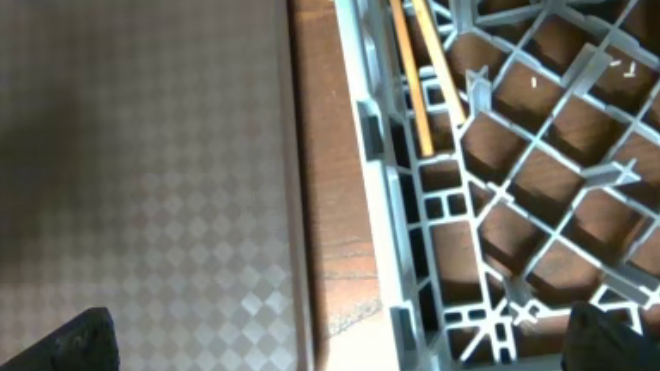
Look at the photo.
Input: As seen in the photo, which lies farther from the camera: pixel (550, 145) or pixel (191, 334)?
Output: pixel (191, 334)
Input: As seen in the photo, which lies farther from the camera: the serving tray @ (110, 102) or pixel (550, 38)?
Output: serving tray @ (110, 102)
Input: As seen in the photo, which lies farther from the camera: pixel (43, 109) or pixel (423, 194)?
Output: pixel (43, 109)
Input: Not the pixel distance, the real one: how far is pixel (191, 334) from the serving tray @ (110, 102) (cm)? Number only.
Output: 17.6
Input: How far is pixel (612, 98) from pixel (423, 194) (cm)? Number only.
Output: 12.3
Input: Compute the depth of pixel (611, 138) in camera coordinates. Give it in cm. Number only.
Output: 31.5
